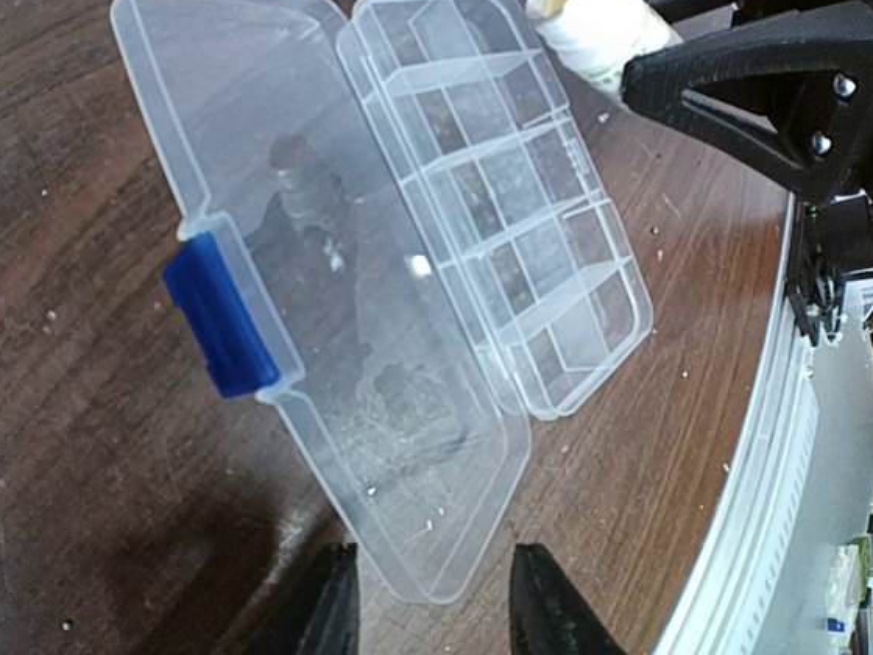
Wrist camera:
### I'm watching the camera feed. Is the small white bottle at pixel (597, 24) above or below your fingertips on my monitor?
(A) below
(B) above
B

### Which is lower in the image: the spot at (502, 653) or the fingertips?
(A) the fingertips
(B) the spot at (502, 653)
B

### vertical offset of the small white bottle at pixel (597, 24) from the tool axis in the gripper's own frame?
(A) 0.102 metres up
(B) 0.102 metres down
A

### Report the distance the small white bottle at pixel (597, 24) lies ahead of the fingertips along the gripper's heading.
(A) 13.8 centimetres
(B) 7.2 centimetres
B

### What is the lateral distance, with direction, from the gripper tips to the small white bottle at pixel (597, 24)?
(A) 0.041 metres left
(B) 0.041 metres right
B

